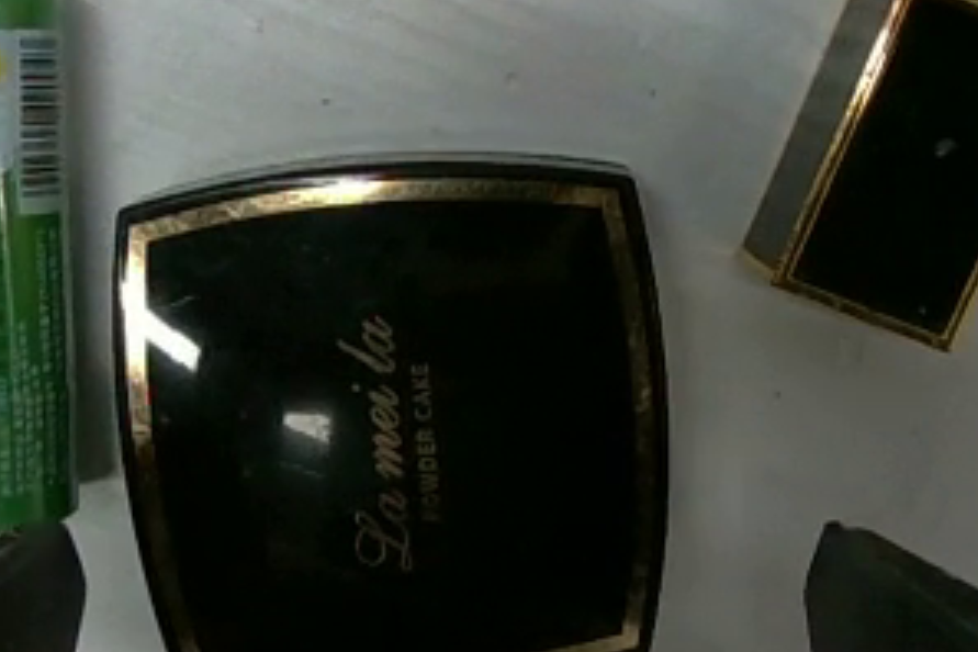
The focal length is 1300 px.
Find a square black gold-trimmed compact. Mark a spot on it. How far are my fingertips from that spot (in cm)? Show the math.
Where the fingertips would meet: at (436, 555), depth ≈ 14.9 cm
Square black gold-trimmed compact: at (393, 370), depth ≈ 15.2 cm
Ahead = object depth - fingertip depth = 15.2 - 14.9 = 0.3 cm
Right of the fingertips ≈ -0.5 cm
Down from the fingertips ≈ -2.1 cm
Total distance = sqrt(ahead^2 + right^2 + down^2) = sqrt(0.3^2 + (-0.5)^2 + (-2.1)^2) = 2.2 cm
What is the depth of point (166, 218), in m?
0.15
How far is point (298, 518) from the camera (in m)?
0.16
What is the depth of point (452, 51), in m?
0.16
